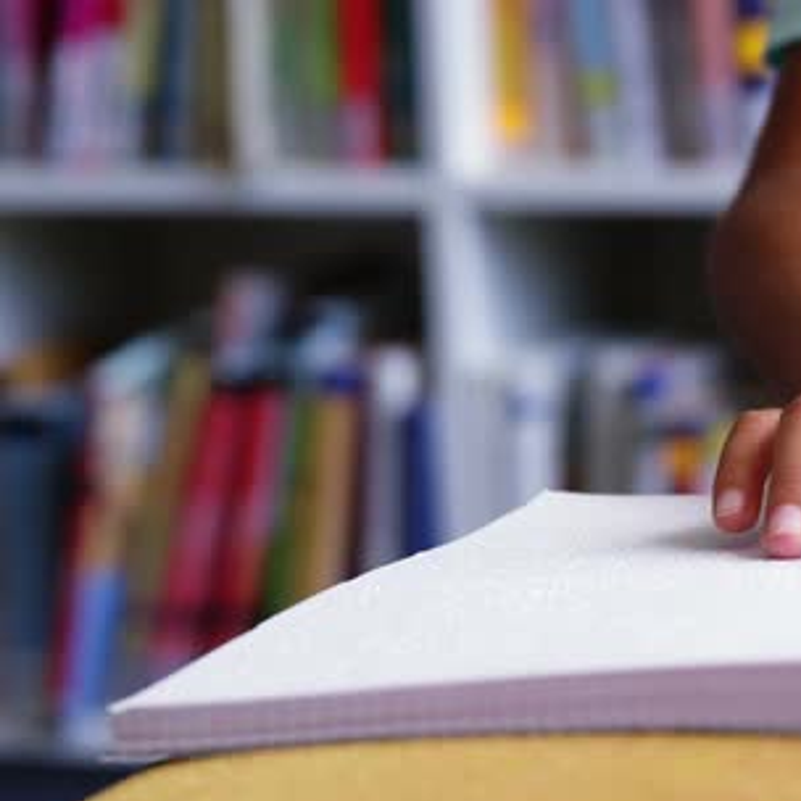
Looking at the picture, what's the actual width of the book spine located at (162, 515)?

0.02 metres

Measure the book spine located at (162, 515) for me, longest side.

0.20 metres

